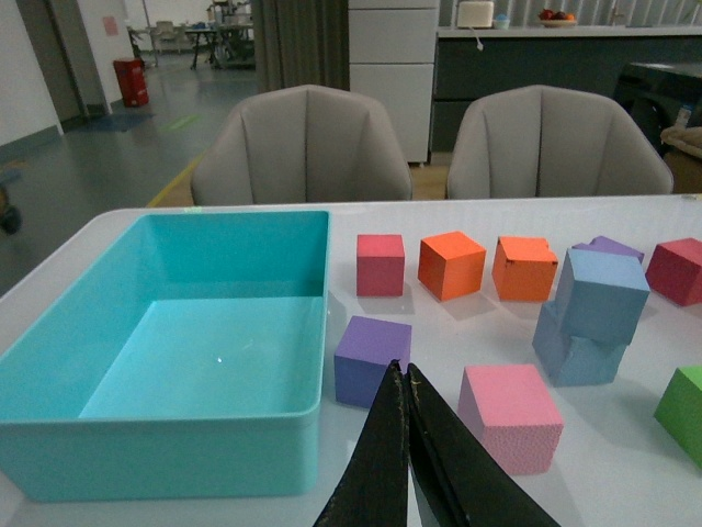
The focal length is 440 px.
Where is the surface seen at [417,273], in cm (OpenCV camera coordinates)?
(9.2, 0.5, 60.2)

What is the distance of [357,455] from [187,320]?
492 millimetres

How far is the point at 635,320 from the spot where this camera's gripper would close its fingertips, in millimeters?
354

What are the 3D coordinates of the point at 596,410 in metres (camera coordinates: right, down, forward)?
(0.227, 0.129, 0.400)

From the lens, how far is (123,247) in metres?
0.49

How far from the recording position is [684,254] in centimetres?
51.8

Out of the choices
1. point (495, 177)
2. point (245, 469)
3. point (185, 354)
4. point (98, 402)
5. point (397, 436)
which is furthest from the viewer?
point (495, 177)

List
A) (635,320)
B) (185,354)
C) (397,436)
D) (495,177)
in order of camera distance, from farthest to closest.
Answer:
(495,177) > (185,354) > (635,320) > (397,436)

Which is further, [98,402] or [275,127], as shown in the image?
[275,127]

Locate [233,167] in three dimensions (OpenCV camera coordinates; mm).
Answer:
(-262, -228, 975)

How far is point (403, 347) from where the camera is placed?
38.1 cm

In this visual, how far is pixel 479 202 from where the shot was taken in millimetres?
815

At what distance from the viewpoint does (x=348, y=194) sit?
40.16 inches

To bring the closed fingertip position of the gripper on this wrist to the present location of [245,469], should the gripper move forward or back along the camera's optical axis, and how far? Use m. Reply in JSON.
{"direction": "forward", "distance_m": 0.203}

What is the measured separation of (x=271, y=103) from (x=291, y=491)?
86.2 cm

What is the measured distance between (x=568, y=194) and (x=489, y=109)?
269 mm

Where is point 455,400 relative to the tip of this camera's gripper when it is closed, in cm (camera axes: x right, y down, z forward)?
(9.1, 10.2, 31.1)

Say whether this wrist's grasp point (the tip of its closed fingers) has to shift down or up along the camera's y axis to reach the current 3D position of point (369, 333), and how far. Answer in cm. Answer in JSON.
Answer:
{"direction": "down", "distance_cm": 3.6}

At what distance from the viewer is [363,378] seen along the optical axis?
1.239 feet

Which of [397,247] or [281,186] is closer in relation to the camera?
[397,247]

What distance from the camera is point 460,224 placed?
0.74m

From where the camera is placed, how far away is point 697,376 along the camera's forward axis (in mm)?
347

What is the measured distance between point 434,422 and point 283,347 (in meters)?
0.41

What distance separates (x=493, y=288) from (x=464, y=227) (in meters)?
0.18

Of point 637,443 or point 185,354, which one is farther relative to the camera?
point 185,354

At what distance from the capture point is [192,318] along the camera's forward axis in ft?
1.71

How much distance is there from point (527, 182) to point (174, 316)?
0.83 m
